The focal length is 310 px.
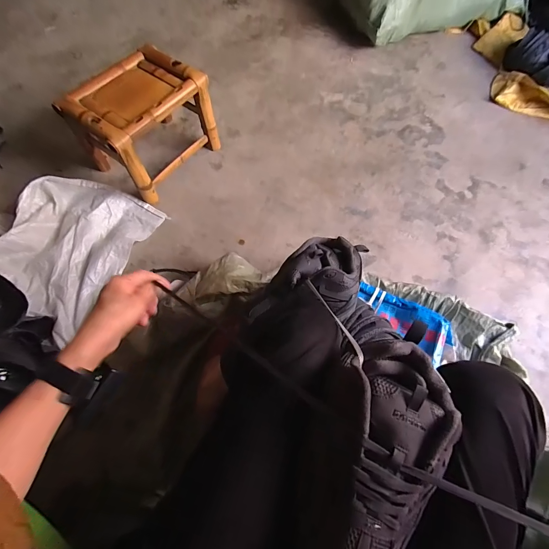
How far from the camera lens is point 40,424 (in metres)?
0.295

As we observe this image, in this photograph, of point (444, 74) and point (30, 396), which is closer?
point (30, 396)

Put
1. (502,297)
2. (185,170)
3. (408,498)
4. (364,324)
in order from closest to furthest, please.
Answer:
(408,498) → (364,324) → (502,297) → (185,170)

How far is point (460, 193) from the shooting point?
3.486 feet

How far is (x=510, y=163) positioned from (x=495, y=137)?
122 mm

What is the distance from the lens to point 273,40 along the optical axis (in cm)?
147.6

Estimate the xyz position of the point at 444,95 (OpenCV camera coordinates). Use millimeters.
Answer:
(712, -750, 1285)

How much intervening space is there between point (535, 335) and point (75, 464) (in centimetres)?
118.1

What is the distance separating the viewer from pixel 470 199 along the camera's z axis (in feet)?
3.436

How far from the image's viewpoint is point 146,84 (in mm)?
936

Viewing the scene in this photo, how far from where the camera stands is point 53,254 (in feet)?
2.979

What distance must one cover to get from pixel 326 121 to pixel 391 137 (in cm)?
26.0

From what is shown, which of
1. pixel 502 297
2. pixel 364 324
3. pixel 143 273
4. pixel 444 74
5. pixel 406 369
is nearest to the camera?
pixel 406 369

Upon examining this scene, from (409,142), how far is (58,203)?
4.112 ft

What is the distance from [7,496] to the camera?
258mm

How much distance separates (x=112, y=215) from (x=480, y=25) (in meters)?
1.906

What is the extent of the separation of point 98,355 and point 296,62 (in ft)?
4.978

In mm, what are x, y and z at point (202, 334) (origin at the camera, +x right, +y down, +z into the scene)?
(-185, 155, 788)

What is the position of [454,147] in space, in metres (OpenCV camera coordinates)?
(0.682, -0.482, 1.166)

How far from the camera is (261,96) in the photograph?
1.294m

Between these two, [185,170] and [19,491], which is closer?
[19,491]

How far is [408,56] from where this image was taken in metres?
1.409

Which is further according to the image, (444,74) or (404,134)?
(444,74)
